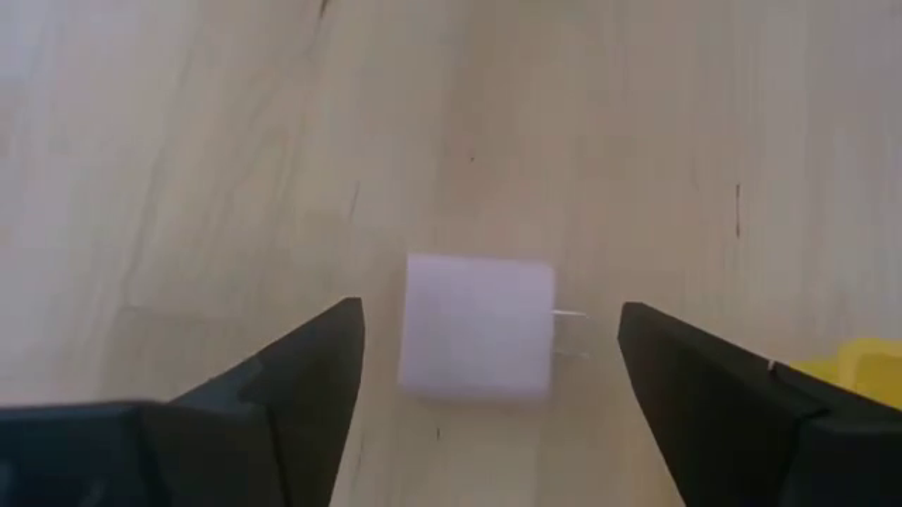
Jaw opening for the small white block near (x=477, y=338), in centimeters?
I'd estimate 4.3 centimeters.

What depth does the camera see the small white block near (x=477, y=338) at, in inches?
Around 5.1 inches.

